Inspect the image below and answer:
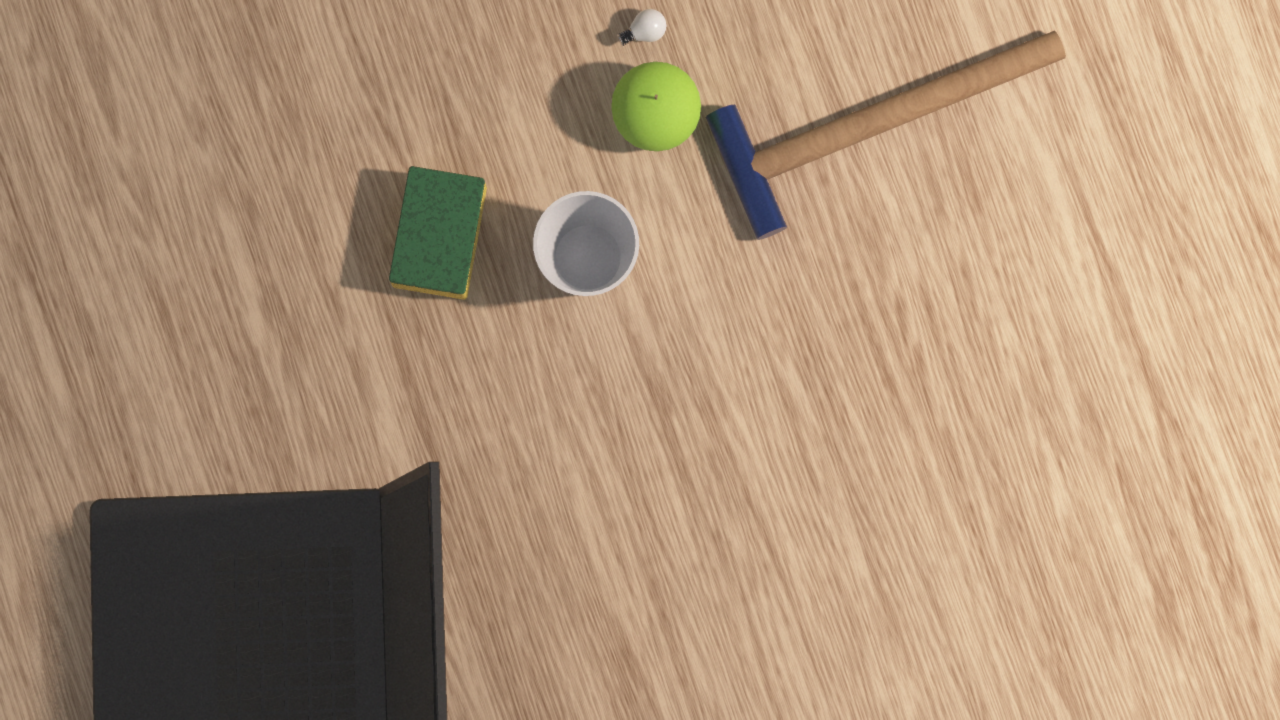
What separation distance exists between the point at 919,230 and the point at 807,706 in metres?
0.40

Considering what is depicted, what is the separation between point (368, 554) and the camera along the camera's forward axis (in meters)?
2.74

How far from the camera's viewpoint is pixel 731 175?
9.106ft

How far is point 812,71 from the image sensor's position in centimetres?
280.3

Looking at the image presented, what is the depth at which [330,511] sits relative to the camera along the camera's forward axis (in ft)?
9.02

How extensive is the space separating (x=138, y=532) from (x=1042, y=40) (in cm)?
84.0

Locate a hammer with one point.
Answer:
(859, 125)

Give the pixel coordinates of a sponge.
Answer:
(437, 232)

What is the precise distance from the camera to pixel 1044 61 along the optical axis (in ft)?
9.13

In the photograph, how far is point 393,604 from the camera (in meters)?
2.69

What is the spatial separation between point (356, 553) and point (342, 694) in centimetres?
11.4

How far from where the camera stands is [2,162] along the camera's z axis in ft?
9.18

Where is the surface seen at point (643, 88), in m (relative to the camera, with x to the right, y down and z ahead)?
(0.003, -0.219, 2.735)

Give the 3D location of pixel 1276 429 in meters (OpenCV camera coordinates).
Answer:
(0.519, 0.057, 2.765)

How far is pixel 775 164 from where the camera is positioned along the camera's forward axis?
2.77 metres

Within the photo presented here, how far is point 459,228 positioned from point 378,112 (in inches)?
5.09
